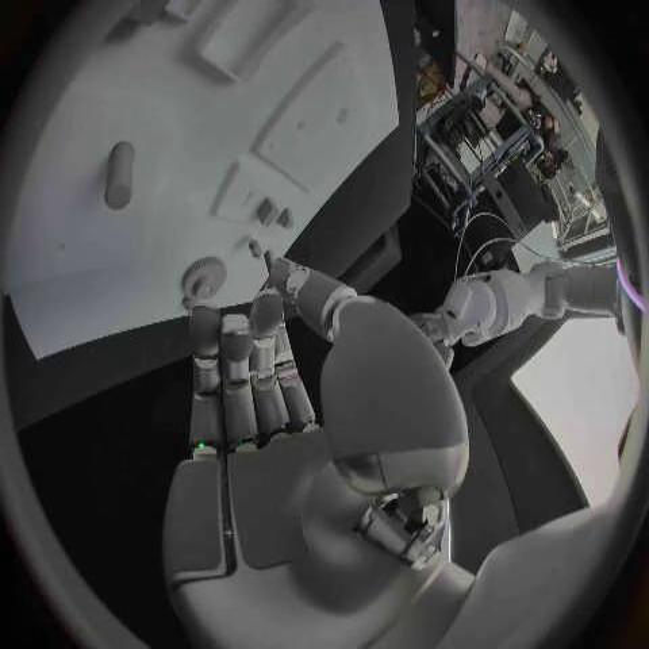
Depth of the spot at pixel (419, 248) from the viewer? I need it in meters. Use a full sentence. The camera's distance to the spot at pixel (419, 248) comes out to 2.471 metres.
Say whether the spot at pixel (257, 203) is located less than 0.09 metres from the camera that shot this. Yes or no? No
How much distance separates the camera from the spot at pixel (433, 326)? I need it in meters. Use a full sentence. The camera depth at the spot at pixel (433, 326) is 0.287 metres.
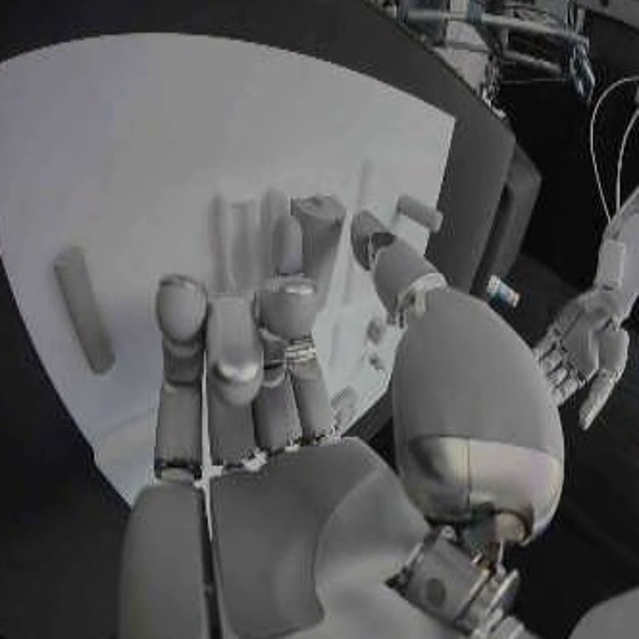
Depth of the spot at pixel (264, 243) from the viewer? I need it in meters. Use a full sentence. The camera's distance to the spot at pixel (264, 243) comes out to 0.155 metres.
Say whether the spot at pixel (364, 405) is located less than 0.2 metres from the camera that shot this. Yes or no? No
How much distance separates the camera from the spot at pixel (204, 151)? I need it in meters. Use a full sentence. The camera depth at the spot at pixel (204, 151) is 0.110 metres.
